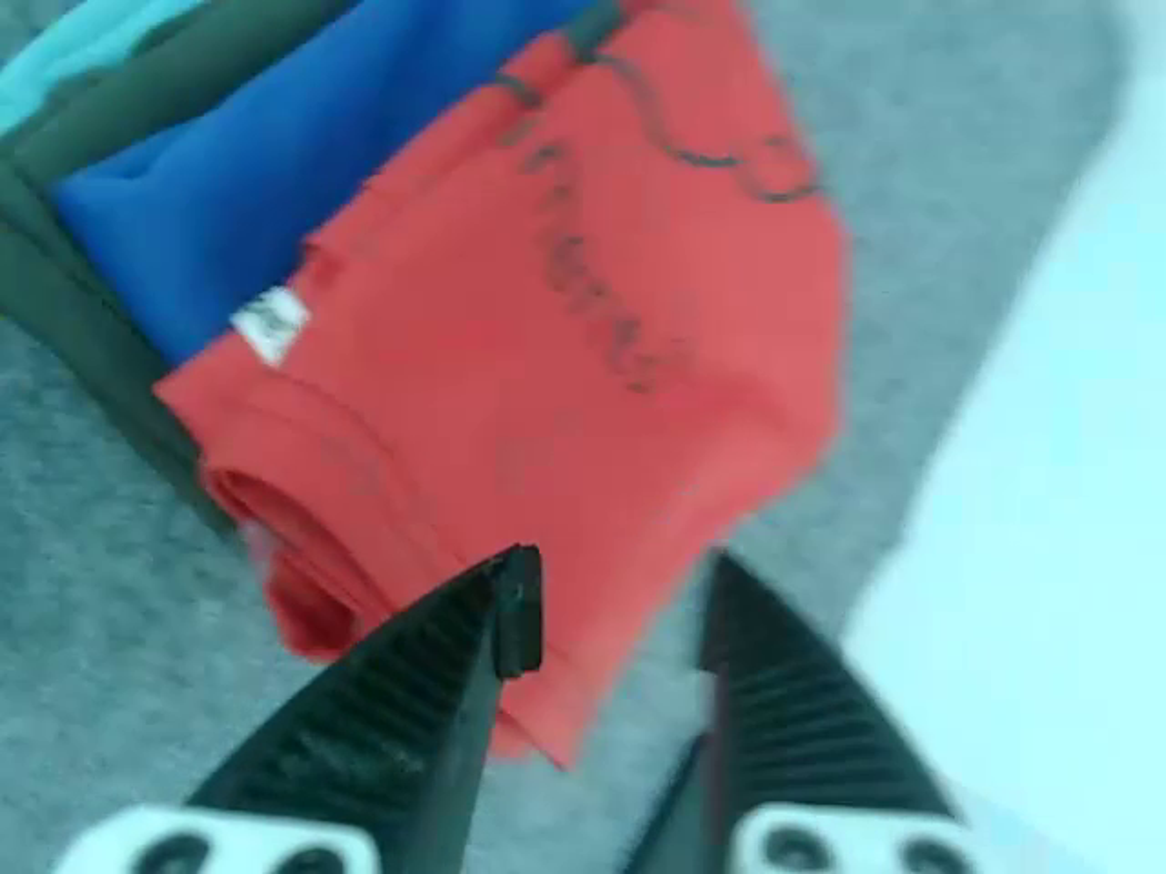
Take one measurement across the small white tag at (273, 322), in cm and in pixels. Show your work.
Actual span ≈ 1.0 cm
Endpoints: (255, 301), (292, 344)
Span in pixels = √((292 − 255)² + (344 − 301)²) = 57 px
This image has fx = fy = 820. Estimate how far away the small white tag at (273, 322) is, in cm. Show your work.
Depth = focal length × actual span / span in pixels = 820 × 1.0 / 57 = 14.4 cm
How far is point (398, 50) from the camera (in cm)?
16.3
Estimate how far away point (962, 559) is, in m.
0.43
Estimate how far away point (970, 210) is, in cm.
40.4
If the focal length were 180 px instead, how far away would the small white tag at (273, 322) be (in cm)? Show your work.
Depth = focal length × actual span / span in pixels = 180 × 1.0 / 57 = 3.2 cm
